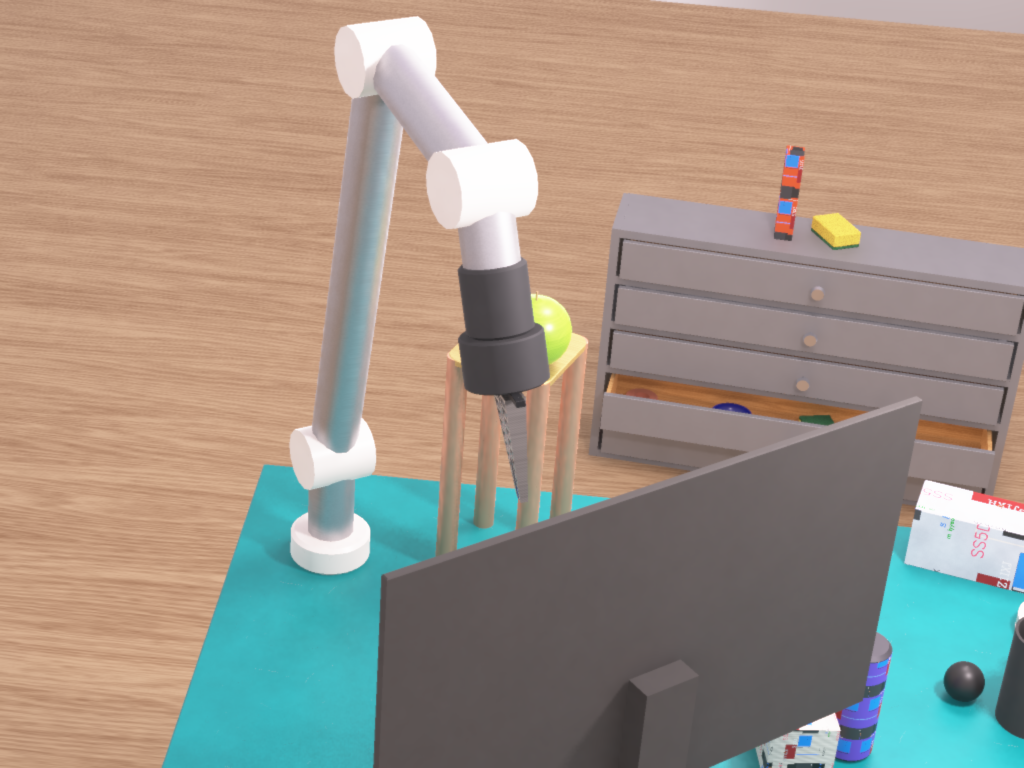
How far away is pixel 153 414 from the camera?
4168 mm

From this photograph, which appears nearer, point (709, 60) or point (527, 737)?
point (527, 737)

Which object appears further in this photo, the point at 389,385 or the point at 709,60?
the point at 709,60

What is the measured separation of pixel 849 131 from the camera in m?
5.732

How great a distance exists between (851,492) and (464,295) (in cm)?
37.6

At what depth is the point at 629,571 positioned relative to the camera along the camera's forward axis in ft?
5.263

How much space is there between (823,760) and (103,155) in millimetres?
3682

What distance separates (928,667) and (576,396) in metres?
0.480

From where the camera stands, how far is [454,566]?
148.3 cm

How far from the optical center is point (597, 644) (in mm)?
1624

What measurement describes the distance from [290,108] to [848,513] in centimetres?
406.5

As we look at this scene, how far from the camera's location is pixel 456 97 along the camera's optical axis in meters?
5.752

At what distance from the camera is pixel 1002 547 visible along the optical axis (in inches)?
89.61

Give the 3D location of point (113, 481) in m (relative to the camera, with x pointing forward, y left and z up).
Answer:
(3.944, 0.785, -0.192)

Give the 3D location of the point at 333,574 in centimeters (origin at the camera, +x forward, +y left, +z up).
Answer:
(223.5, 19.9, -21.3)

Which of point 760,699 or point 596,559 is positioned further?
point 760,699

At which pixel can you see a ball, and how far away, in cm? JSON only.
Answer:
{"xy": [964, 681], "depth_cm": 209.3}

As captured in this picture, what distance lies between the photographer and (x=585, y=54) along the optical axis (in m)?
6.115
